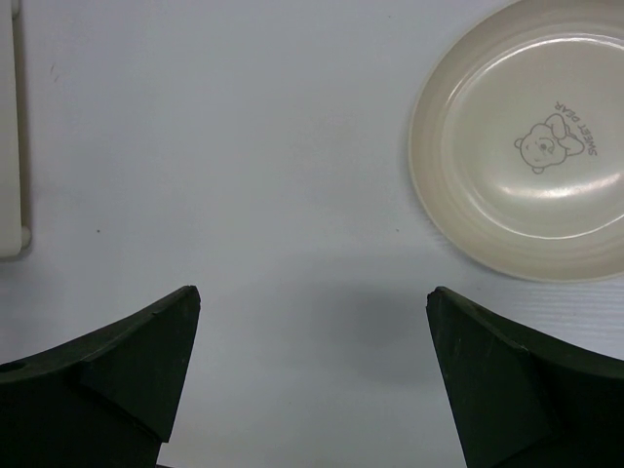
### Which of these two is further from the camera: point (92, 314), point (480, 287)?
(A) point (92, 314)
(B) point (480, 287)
A

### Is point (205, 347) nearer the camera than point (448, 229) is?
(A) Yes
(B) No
B

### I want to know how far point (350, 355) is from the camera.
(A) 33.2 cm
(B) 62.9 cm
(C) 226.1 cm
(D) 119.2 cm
A

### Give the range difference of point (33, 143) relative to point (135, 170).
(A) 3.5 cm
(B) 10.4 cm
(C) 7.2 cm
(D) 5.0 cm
C

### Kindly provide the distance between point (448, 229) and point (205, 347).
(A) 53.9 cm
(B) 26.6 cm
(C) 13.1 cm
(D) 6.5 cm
B

